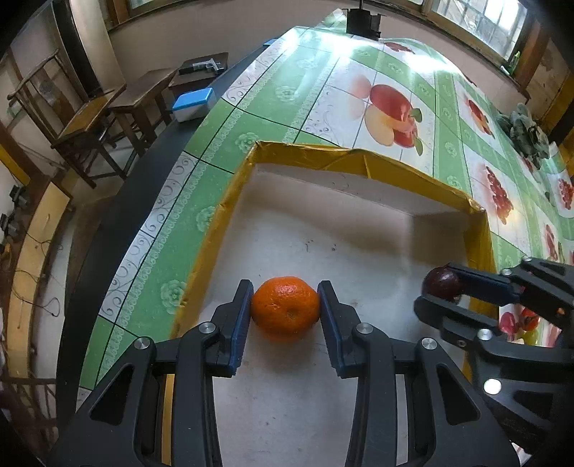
Quick check: width of the orange at 283,305 (centimeters)? -> about 3.2cm
Please report the distance between the lens and the orange at 283,305. Use centimeters. -> about 10.0cm
